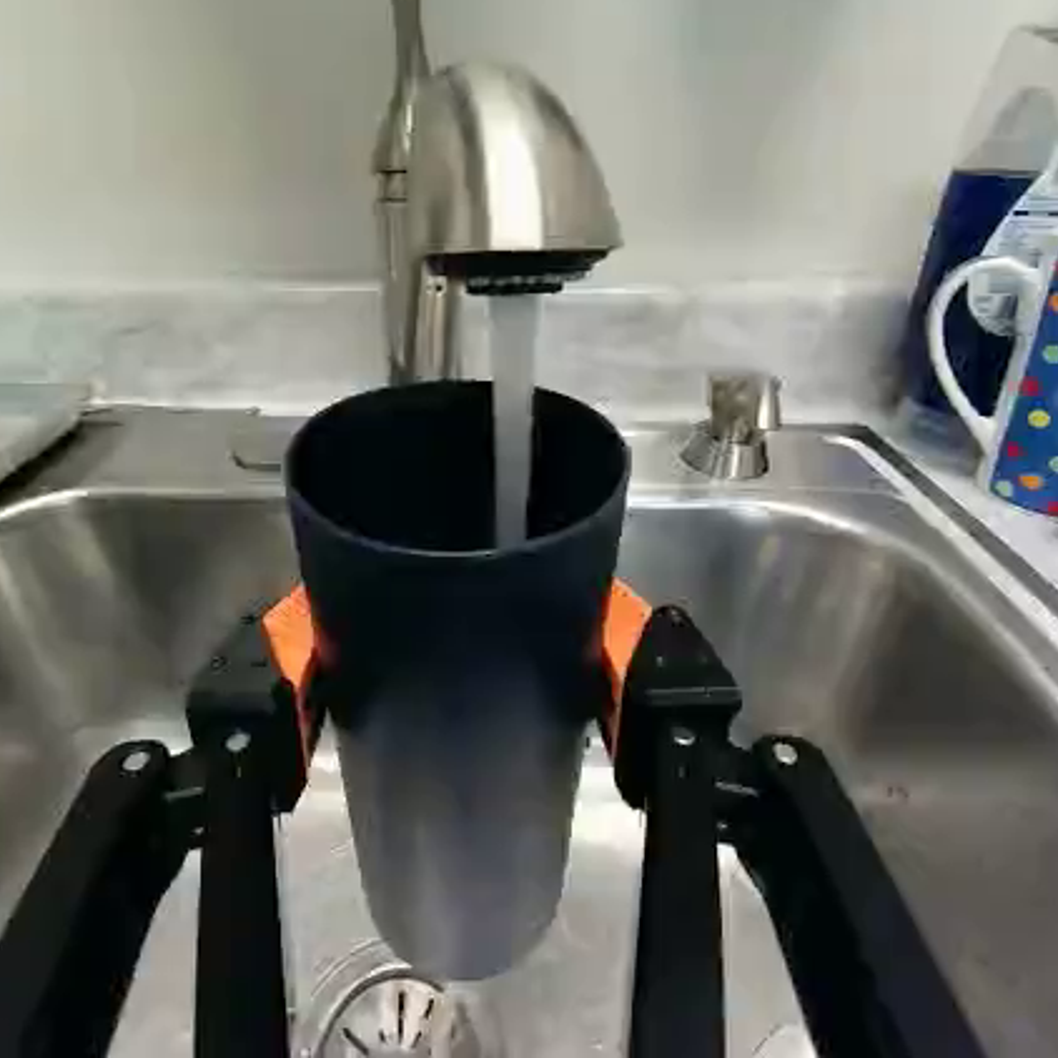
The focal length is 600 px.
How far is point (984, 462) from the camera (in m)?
0.35
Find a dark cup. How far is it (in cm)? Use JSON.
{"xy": [462, 643], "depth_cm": 10.2}
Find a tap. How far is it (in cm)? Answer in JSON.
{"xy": [490, 181], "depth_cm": 13.8}
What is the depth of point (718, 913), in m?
0.09
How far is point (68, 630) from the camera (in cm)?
38.6
